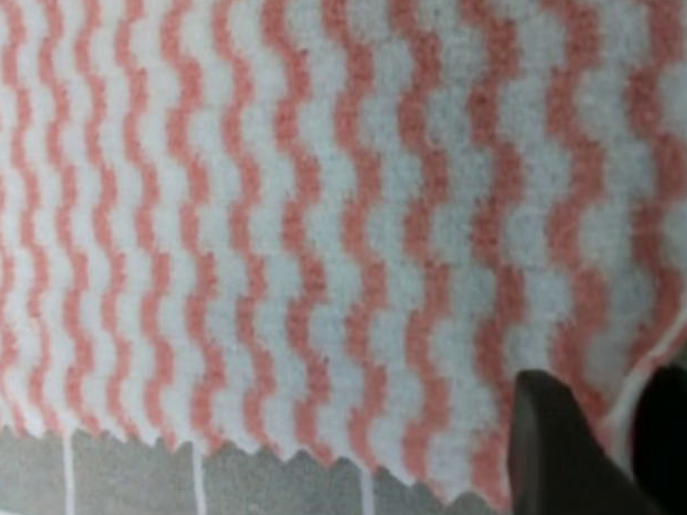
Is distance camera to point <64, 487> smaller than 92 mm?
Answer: No.
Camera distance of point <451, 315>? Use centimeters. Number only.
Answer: 13.4
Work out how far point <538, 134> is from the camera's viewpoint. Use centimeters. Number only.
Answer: 12.4
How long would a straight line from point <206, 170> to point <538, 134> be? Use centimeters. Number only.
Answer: 7.6
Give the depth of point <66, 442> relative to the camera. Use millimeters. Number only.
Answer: 191
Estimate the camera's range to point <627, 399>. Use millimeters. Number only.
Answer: 117
